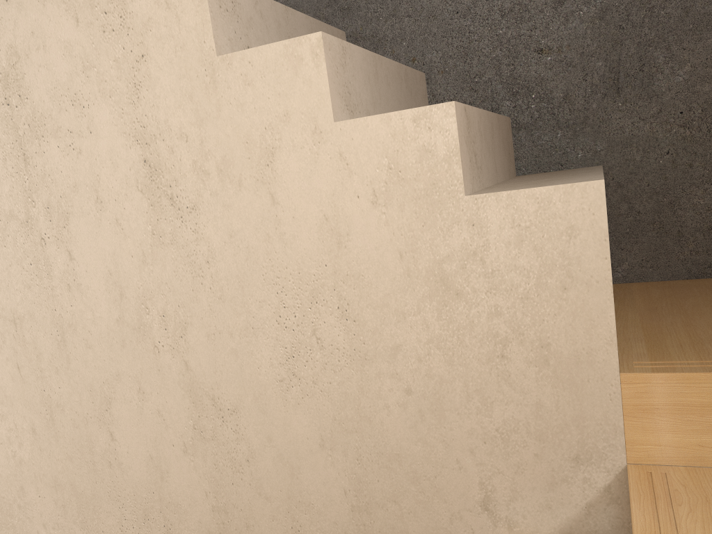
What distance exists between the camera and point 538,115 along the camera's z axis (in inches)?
73.4

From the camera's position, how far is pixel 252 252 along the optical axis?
4.55ft

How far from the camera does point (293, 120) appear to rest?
1.29 metres

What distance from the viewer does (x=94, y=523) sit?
1735 millimetres

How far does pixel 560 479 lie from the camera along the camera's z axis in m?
1.22

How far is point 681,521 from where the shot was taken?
3.20 ft

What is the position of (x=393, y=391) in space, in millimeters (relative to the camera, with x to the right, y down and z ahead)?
(81, 266, 1321)

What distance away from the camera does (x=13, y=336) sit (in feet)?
5.63

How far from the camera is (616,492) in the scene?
3.90 ft

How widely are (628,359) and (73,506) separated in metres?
1.53

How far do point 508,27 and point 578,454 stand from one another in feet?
4.15

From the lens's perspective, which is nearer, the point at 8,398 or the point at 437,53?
the point at 8,398

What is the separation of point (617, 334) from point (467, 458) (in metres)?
0.44

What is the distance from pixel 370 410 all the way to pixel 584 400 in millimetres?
443

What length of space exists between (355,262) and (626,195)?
973 millimetres

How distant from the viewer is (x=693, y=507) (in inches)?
39.7

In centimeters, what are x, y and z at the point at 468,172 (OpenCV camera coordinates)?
(23, -19, 124)

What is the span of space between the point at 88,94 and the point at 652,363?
4.50ft

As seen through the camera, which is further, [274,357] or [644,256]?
[644,256]

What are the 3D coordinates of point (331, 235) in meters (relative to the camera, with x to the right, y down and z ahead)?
(-0.05, -0.07, 1.31)

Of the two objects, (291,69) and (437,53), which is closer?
(291,69)

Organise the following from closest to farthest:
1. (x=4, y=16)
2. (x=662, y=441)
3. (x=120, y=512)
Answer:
(x=662, y=441) < (x=4, y=16) < (x=120, y=512)

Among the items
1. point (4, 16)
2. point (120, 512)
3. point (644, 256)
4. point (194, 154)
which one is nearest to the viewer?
point (194, 154)
